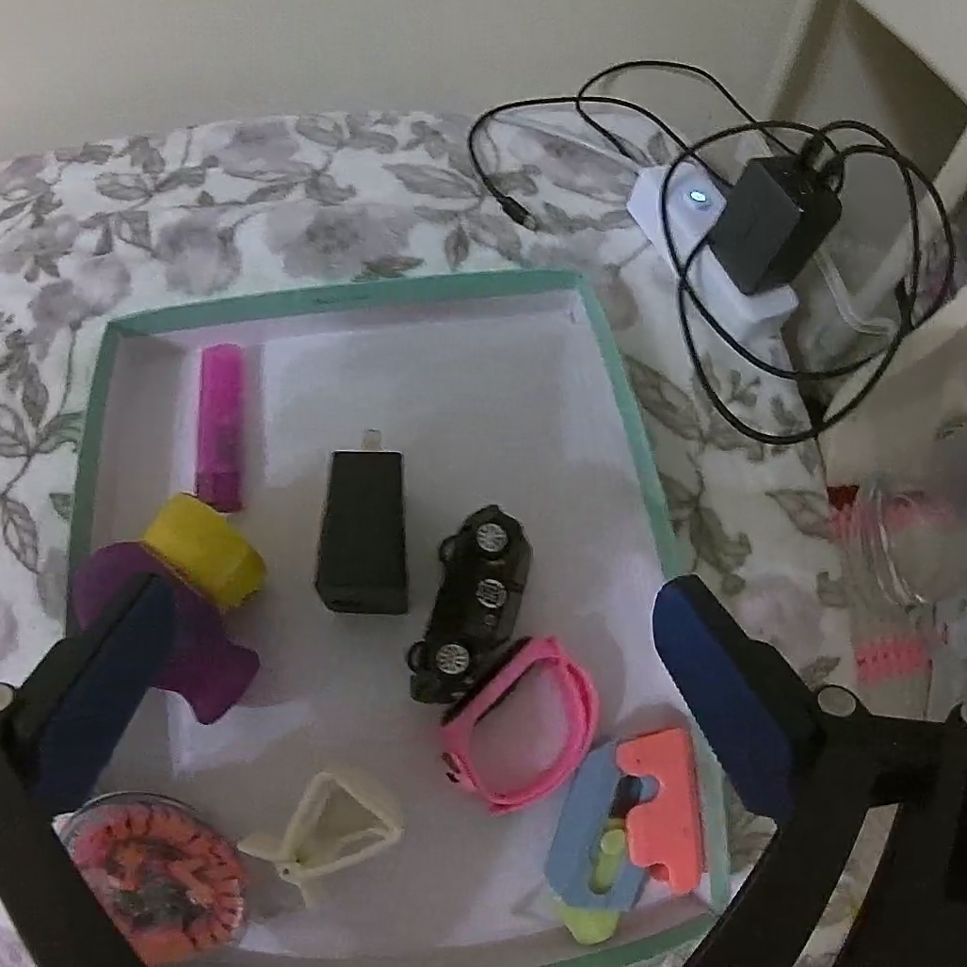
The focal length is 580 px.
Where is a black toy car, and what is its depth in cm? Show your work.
Pixel: (485, 556)
Opposite edges: (437, 597), (516, 620)
Apparent size = sqrt((516 - 437)**2 + (620 - 597)**2) = 82 px
Physical size ~ 2.8 cm
Distance from the camera = focal length * physical size / apparent size = 580 * 2.8 / 82 = 19.8 cm
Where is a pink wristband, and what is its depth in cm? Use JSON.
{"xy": [579, 697], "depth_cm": 18.1}
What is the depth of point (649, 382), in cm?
26.2
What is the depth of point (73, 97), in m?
0.361
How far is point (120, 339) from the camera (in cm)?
25.0
